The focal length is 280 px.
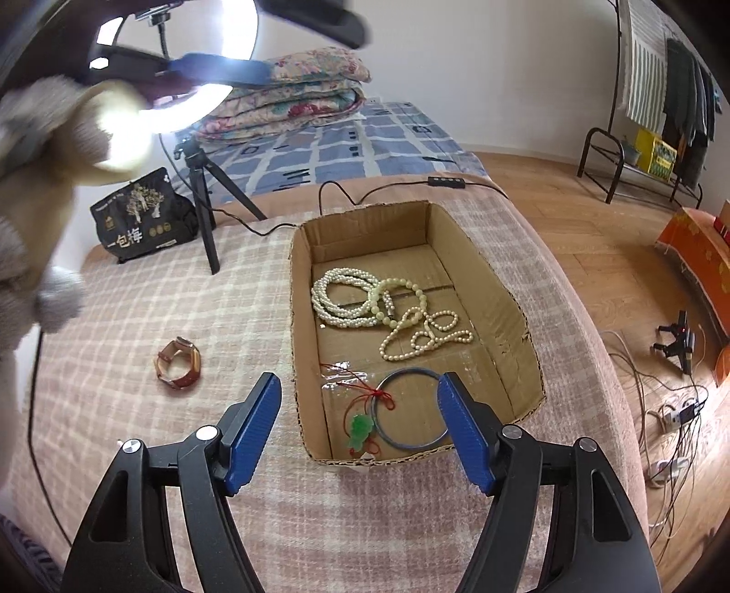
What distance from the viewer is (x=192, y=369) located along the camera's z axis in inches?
9.75

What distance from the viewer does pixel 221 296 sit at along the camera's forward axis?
1.076 feet

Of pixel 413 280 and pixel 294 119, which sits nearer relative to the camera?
pixel 413 280

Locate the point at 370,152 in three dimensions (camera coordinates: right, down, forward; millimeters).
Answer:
(28, -387, 646)

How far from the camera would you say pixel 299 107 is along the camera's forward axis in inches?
33.15

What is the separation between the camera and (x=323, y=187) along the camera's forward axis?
48.6 centimetres

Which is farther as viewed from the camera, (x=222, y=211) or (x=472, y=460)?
(x=222, y=211)

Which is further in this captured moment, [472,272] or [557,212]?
[557,212]

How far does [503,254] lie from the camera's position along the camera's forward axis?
0.324 m

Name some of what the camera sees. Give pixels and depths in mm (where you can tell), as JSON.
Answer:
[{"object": "blue bangle", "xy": [413, 410]}, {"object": "black tripod", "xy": [205, 196], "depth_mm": 338}, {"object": "cardboard box", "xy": [507, 299], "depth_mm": 210}, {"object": "brown wristwatch", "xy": [179, 363], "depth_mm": 269}, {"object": "black printed bag", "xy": [141, 216], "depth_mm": 382}, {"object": "single pearl necklace", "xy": [426, 335]}]

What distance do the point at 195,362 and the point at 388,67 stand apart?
1537 mm

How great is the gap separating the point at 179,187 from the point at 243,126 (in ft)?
1.209

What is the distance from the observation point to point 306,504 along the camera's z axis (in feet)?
0.572

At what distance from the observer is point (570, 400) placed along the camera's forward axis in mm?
195

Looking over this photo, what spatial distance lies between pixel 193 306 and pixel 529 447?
0.377 m

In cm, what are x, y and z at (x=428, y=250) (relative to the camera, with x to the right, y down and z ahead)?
(8.6, -6.5, 33.6)

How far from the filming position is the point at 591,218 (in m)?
0.920

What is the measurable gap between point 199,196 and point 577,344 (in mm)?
498
